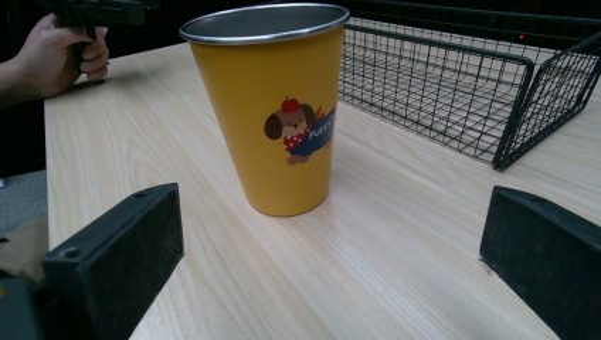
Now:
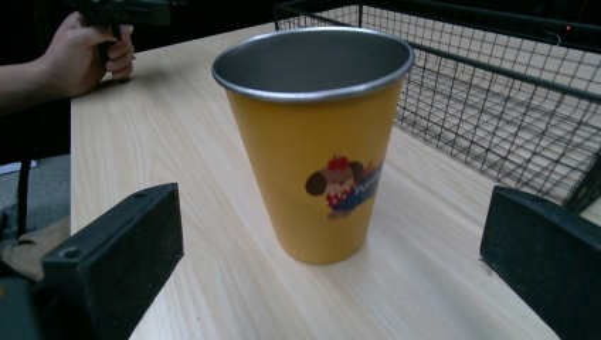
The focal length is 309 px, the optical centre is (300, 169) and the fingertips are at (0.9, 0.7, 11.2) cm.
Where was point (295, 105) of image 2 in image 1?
[249, 46]
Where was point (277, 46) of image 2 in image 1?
[239, 19]
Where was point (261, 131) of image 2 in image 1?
[222, 78]
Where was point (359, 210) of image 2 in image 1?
[316, 157]
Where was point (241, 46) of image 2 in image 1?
[207, 17]
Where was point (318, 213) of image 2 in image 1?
[278, 158]
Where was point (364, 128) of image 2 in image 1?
[310, 71]
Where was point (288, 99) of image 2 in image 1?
[243, 41]
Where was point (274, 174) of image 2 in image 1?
[236, 121]
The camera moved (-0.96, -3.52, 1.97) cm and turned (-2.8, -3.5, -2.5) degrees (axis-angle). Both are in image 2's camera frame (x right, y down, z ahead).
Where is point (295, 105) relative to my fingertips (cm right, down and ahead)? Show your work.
In image 1: (249, 46)
Lens distortion: small
Corrected for the turn = (249, 46) rotated by (2.8, 3.5, 2.5) degrees = (273, 27)
Disparity in y = 27 − 105 = -78 px
Pixels from centre = 27 − 169 = -142 px
Depth = (focal length × move down − pixels from centre × move ahead) / disparity = (309 × (-3.52) − (-142) × 1.97) / (-78) = (-1087.68 − (-279.74)) / (-78) = -807.94 / (-78) = 10.4 cm
Right of the camera = (x − centre x) × depth / focal length = (295 − 300) × 10.4 / 309 = -0.2 cm
Down from the camera = (y − centre y) × depth / focal length = (105 − 169) × 10.4 / 309 = -2.2 cm
From the fingertips = (right, down, depth) − fingertips = (-0.2, -2.2, 10.4) − (0.9, 0.7, 11.2) = (-1.1, -2.9, -0.8) cm
Between the fingers? no
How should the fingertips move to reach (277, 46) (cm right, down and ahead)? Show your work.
In image 1: (239, 19)
Lens distortion: small
Corrected for the turn = (239, 19) rotated by (2.8, 3.5, 2.5) degrees = (264, -1)
Disparity in y = -1 − 46 = -47 px
Pixels from centre = -1 − 169 = -170 px
Depth = (focal length × move down − pixels from centre × move ahead) / disparity = (309 × (-3.52) − (-170) × 1.97) / (-47) = (-1087.68 − (-334.9)) / (-47) = -752.78 / (-47) = 16.0 cm
Right of the camera = (x − centre x) × depth / focal length = (277 − 300) × 16.0 / 309 = -1.2 cm
Down from the camera = (y − centre y) × depth / focal length = (46 − 169) × 16.0 / 309 = -6.4 cm
From the fingertips = (right, down, depth) − fingertips = (-1.2, -6.4, 16.0) − (0.9, 0.7, 11.2) = (-2.1, -7.1, 4.8) cm
Between the fingers? no
